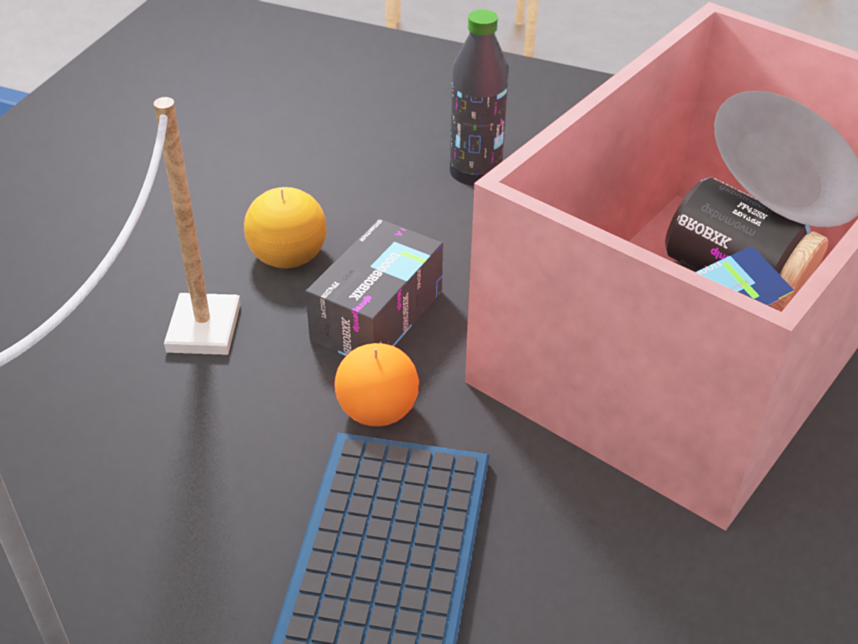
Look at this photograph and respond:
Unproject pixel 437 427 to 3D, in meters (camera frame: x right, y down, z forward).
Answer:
(0.008, 0.091, 0.948)

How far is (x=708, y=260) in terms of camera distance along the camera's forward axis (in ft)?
2.976

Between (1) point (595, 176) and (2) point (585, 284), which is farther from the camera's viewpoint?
(1) point (595, 176)

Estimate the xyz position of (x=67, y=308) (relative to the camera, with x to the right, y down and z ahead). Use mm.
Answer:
(-218, -8, 661)

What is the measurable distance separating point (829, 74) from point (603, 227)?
24.6 cm

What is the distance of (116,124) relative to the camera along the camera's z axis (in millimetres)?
1286

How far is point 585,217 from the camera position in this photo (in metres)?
1.011

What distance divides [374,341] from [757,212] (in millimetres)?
345

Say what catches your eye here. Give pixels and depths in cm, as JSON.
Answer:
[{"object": "box", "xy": [375, 289], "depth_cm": 98.4}, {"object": "plate", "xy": [789, 158], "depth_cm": 95.2}]

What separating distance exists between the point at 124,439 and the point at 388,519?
0.247m

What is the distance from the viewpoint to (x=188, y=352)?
1.008 meters

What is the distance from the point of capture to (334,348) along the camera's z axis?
1.012m

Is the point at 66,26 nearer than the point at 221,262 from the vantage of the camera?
No

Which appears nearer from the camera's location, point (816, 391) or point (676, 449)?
point (676, 449)

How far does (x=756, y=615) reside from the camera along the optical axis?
2.679 feet

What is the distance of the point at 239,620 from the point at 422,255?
378mm

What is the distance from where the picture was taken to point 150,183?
0.828 metres

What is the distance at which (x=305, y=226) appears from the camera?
1.055 meters
